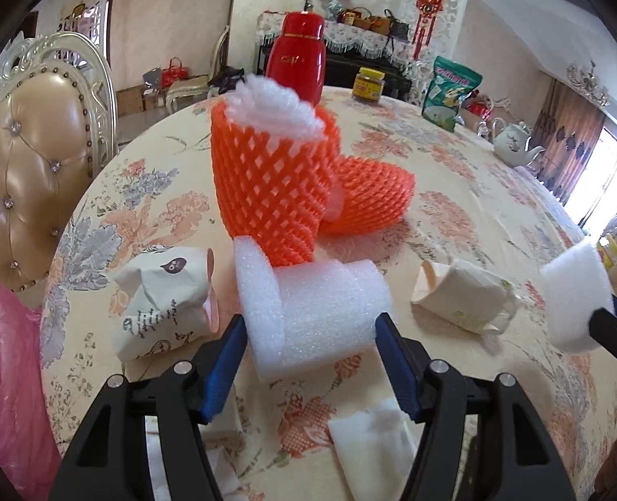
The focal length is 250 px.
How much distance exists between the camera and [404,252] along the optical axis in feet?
0.747

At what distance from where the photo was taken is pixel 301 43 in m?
0.393

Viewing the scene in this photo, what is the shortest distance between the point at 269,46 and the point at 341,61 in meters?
0.688

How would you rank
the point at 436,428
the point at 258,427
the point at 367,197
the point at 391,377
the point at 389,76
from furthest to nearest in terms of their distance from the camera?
the point at 389,76, the point at 367,197, the point at 258,427, the point at 391,377, the point at 436,428

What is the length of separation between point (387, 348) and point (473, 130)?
11.570ft

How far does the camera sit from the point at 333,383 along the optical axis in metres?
0.138

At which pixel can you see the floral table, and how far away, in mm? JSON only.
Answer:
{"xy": [453, 217], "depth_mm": 293}

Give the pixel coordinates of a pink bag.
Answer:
[14, 387]

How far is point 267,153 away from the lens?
0.103 meters

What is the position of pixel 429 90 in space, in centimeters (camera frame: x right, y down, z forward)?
(40.1, -53.8, 63.4)

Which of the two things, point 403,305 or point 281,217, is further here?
point 403,305

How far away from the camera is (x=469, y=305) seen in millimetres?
158

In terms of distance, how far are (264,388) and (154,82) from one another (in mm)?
4051

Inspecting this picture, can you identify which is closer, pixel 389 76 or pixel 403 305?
pixel 403 305

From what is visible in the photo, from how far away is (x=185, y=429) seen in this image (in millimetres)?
47

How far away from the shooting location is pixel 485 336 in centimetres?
17.2

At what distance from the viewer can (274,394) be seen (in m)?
0.128

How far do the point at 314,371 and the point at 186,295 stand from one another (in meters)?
0.089

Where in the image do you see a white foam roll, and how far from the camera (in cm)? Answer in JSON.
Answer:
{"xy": [312, 306], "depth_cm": 11.6}

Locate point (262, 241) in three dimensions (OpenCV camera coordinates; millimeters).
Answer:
(-26, -6, 142)
